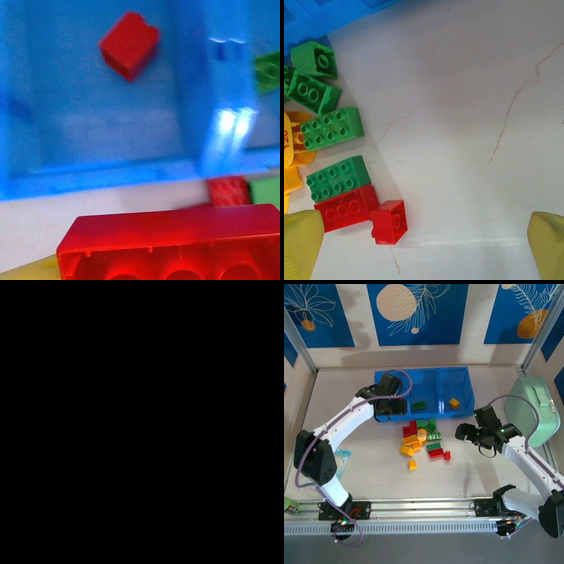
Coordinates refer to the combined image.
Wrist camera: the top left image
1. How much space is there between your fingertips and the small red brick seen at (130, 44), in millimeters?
179 mm.
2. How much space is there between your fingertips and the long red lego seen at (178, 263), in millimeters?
26 mm.
